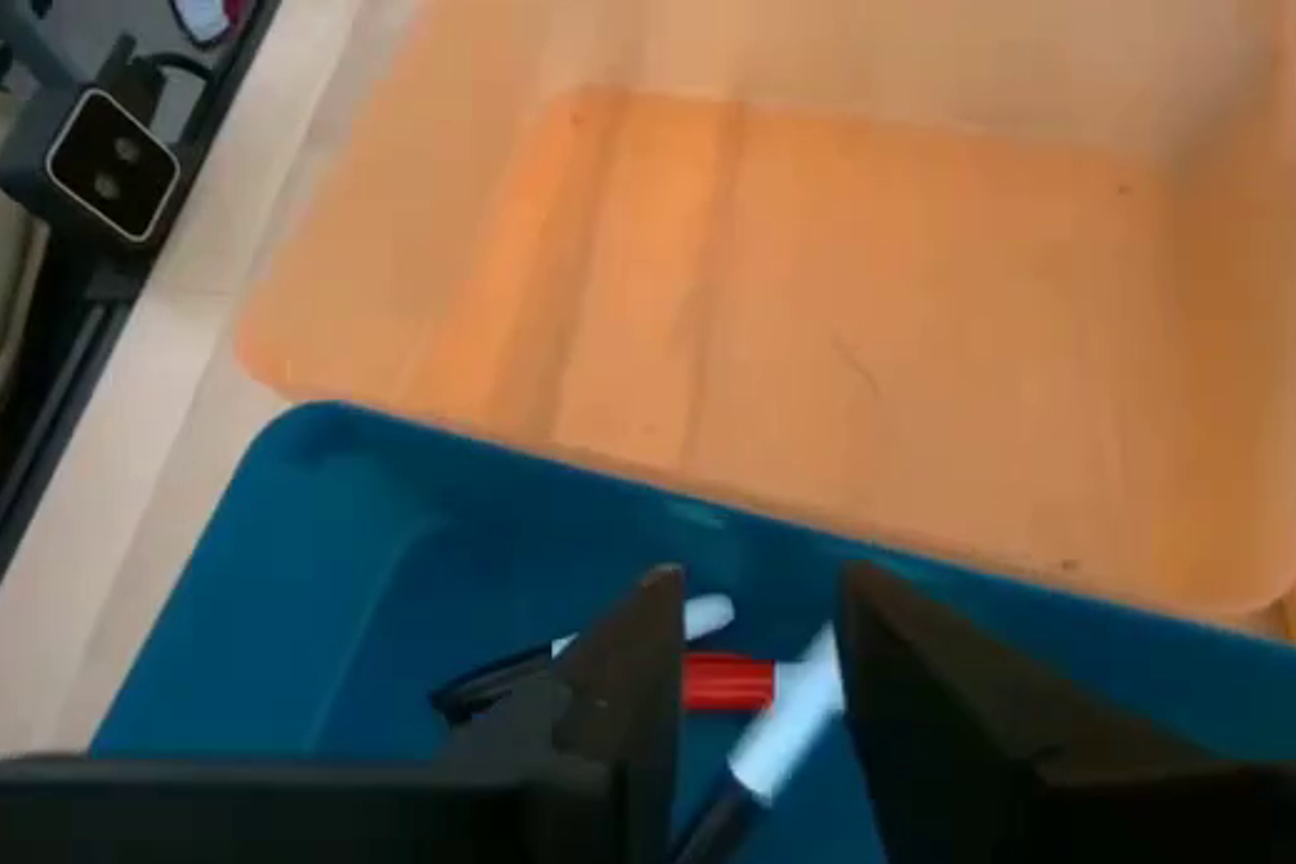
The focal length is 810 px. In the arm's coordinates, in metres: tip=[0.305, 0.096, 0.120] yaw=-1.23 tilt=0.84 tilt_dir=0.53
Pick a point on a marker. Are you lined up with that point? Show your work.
Marker: at (780, 737)
Going straight down, the gripper lands at: (804, 718)
Offset right in the image ~ -0.007 m
Offset up in the image ~ -0.005 m
Image right, in the arm's axes = (cos(yaw), sin(yaw)) = (cos(-1.23), sin(-1.23)) = (0.334, -0.942)
Image up, in the arm's axes = (-sin(yaw), cos(yaw)) = (0.942, 0.334)
Move = offset right * image right + offset up * image up = -0.007 * (0.334, -0.942) + (-0.005) * (0.942, 0.334) = (-0.007, 0.005) m
Target = tip + move = (0.305, 0.096) + (-0.007, 0.005) = (0.298, 0.101) m
Distance to move = sqrt((-0.007)**2 + 0.005**2) = 0.009 m
Lined up (within 0.02 m)? 0.009 < 0.02, so yes
